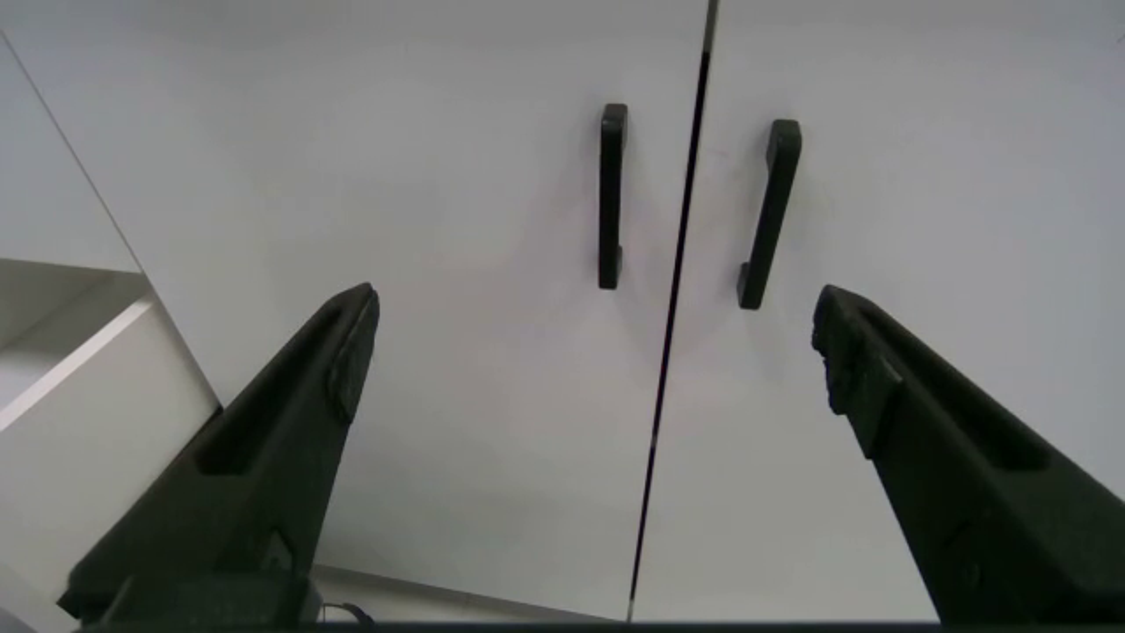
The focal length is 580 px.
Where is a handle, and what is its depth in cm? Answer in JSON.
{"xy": [783, 152], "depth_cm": 27.5}
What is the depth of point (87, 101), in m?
0.346
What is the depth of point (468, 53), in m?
0.289
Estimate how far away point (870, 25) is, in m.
0.252
